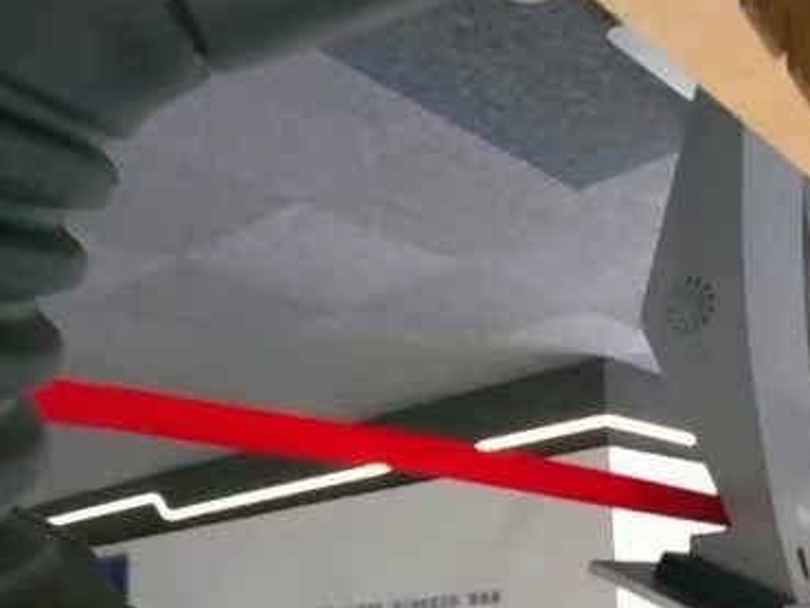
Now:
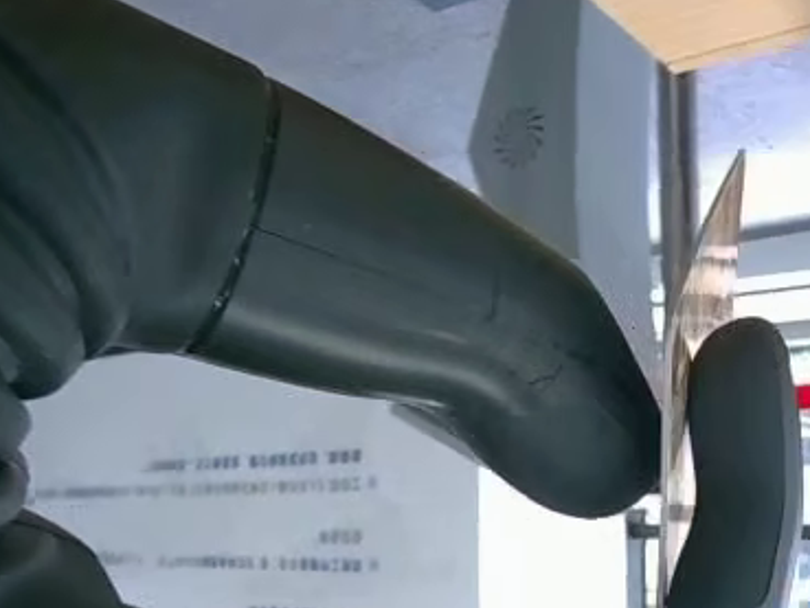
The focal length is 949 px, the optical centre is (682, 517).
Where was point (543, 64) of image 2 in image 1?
[704, 237]
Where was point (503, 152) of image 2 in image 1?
[675, 320]
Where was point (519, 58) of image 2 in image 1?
[680, 233]
